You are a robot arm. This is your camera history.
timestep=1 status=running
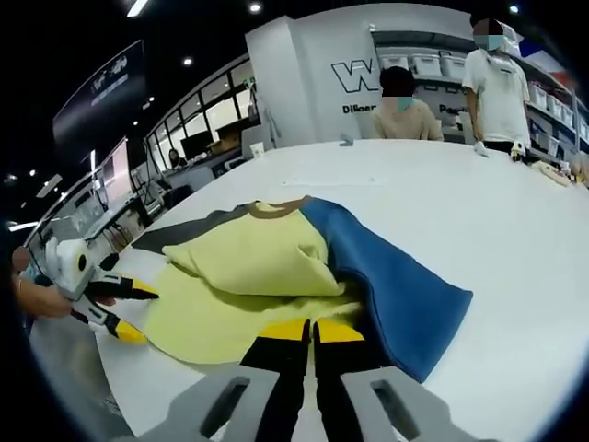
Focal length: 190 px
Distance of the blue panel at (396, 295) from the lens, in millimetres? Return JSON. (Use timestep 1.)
{"value_mm": 168}

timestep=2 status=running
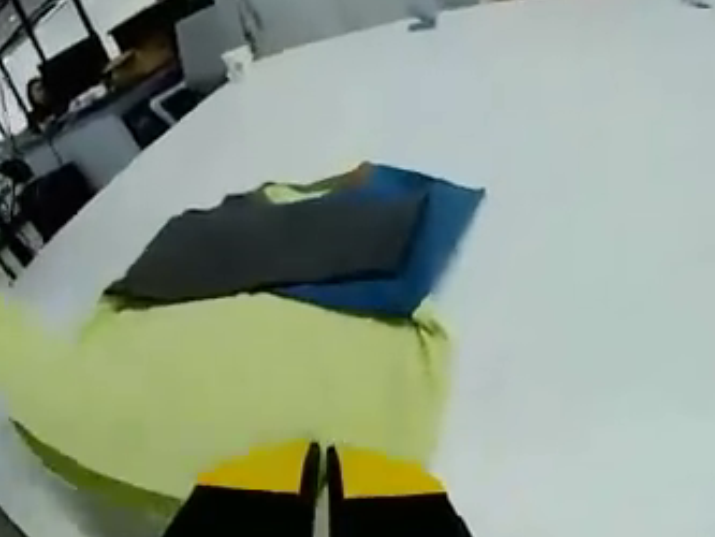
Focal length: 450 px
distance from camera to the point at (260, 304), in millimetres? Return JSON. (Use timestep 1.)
{"value_mm": 197}

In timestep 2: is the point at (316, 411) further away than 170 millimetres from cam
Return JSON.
{"value": true}

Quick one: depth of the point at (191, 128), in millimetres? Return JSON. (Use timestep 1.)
{"value_mm": 3822}

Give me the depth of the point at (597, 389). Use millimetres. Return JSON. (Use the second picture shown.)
{"value_mm": 213}

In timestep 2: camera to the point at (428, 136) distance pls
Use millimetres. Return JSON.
{"value_mm": 482}

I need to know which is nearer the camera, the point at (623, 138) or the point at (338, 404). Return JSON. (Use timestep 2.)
{"value": "point at (338, 404)"}

